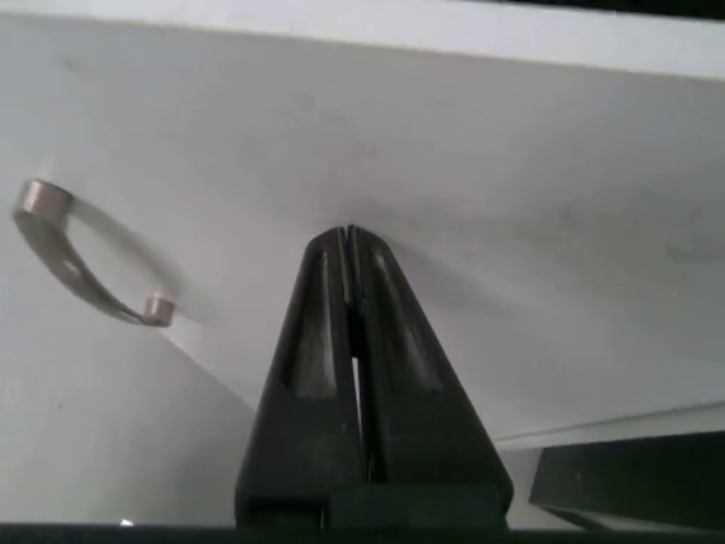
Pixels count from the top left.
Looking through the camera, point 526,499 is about 35 inches away.
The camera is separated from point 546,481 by 34 inches.
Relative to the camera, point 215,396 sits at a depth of 35 inches.
